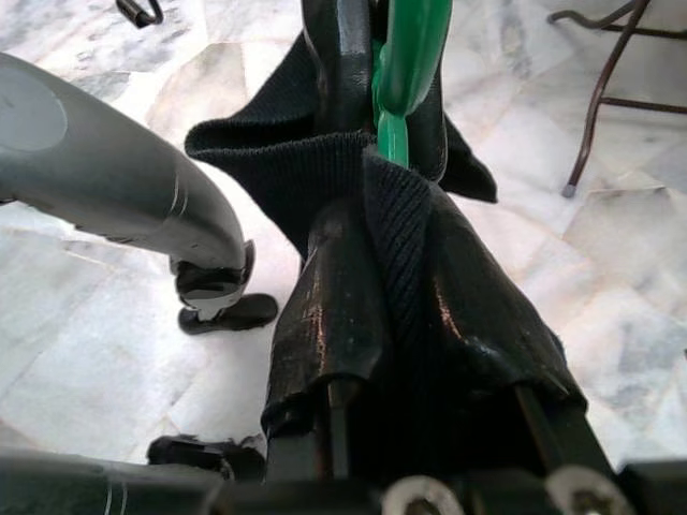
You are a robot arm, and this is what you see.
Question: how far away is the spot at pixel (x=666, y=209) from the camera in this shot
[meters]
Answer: 1.03 meters

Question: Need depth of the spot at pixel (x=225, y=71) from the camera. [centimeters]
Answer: 115 centimeters

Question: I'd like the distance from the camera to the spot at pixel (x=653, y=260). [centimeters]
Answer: 98 centimeters

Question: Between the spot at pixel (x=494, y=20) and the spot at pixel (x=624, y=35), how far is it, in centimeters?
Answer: 39 centimeters

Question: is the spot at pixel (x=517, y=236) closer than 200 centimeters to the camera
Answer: yes

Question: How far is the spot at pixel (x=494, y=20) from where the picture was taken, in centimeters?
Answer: 126 centimeters

